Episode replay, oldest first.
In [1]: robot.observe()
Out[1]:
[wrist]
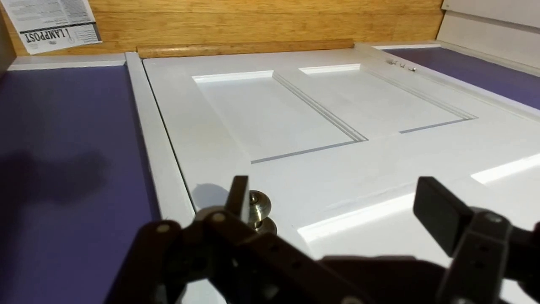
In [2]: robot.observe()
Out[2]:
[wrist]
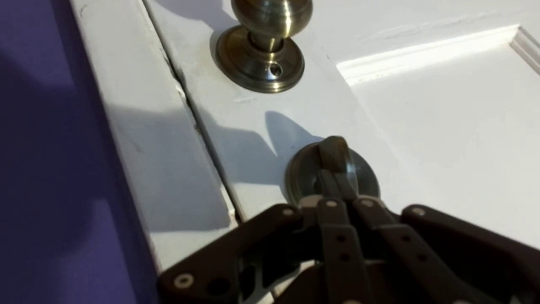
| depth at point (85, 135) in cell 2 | 18 cm |
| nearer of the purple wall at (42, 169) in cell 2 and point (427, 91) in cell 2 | the purple wall at (42, 169) in cell 2 |
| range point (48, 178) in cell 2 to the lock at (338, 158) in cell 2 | 16 cm |
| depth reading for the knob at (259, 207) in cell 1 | 40 cm |
